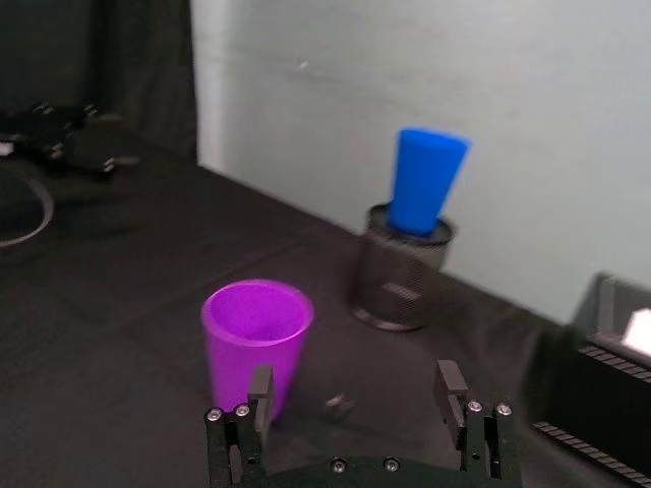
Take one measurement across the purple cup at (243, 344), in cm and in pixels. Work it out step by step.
Physical size ≈ 5.4 cm
Edges: (205, 339), (299, 352)
Apparent size = √((299 − 205)² + (352 − 339)²) = 95 px
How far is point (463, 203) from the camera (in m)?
0.76
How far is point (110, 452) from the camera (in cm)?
22.8
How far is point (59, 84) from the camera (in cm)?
75.0
